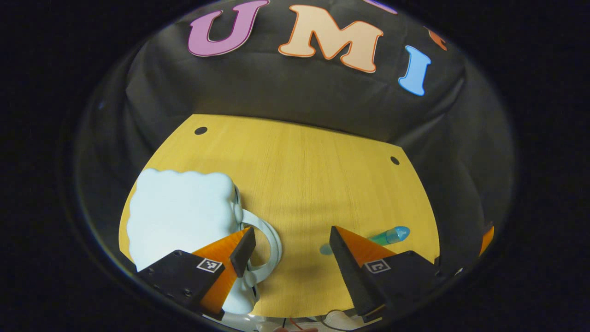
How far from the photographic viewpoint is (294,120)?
57.5cm

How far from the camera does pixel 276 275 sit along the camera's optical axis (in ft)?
0.76

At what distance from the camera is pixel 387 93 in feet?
1.40

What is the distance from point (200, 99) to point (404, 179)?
3.117 feet

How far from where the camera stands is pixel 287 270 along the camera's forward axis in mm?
243

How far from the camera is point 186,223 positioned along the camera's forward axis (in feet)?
0.48

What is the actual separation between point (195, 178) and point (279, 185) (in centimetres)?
22.7

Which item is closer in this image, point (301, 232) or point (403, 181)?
point (301, 232)

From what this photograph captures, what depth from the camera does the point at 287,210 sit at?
1.120 feet

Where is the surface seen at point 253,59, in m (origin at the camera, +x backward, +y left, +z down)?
(-0.345, 0.138, -0.411)

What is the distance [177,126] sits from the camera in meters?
0.57

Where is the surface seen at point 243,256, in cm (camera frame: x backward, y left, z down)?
(-10.2, 4.5, 8.6)

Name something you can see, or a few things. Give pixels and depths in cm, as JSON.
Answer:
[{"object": "yellow wood-grain laminate table", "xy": [304, 175], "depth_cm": 42.5}]

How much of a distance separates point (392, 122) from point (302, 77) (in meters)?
0.46

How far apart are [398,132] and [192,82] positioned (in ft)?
3.17

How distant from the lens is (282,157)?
45.8cm

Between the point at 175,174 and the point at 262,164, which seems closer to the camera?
the point at 175,174

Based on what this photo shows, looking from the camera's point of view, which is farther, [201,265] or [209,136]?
[209,136]
